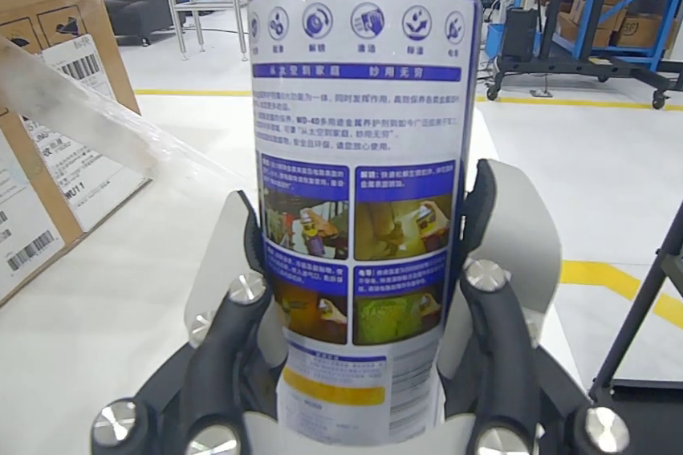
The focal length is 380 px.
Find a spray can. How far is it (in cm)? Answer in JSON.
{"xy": [363, 18], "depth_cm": 7.8}
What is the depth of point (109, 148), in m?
0.193
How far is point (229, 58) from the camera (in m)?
3.344
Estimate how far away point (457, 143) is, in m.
0.093
